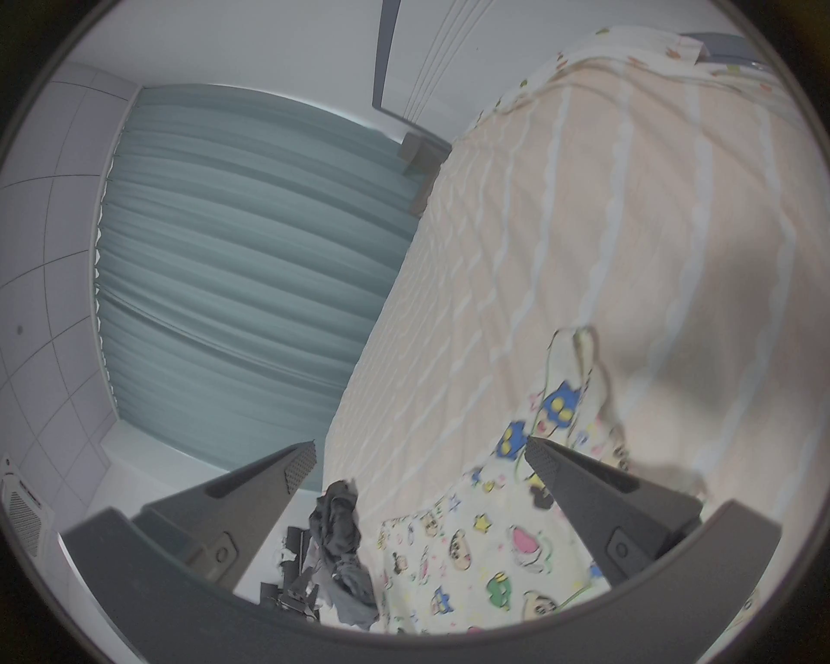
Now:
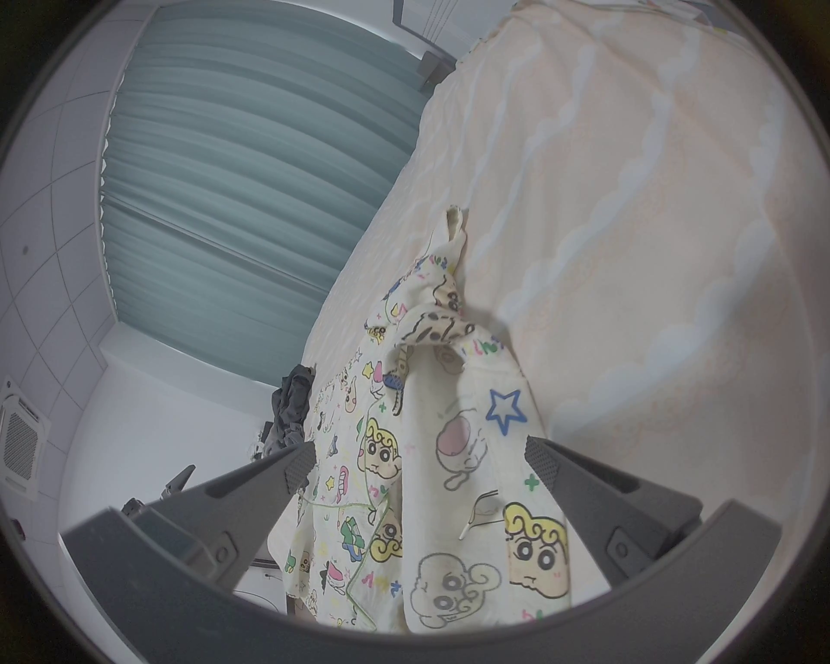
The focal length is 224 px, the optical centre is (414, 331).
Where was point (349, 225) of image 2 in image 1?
[358, 317]
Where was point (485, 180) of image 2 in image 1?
[610, 295]
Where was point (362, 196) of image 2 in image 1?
[368, 288]
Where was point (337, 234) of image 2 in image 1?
[347, 328]
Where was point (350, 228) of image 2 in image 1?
[360, 321]
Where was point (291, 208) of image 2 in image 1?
[296, 306]
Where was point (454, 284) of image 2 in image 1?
[612, 433]
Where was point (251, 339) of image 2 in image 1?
[263, 441]
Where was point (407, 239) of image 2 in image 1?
[477, 351]
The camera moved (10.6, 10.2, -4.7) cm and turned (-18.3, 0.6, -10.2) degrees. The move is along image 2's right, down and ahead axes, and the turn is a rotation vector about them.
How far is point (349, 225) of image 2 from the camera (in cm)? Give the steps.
In image 1: (358, 317)
Lens distortion: too large to triangulate
Depth ~ 140.2 cm
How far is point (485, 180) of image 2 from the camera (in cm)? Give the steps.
In image 1: (610, 295)
Lens distortion: too large to triangulate
Depth ~ 19.1 cm
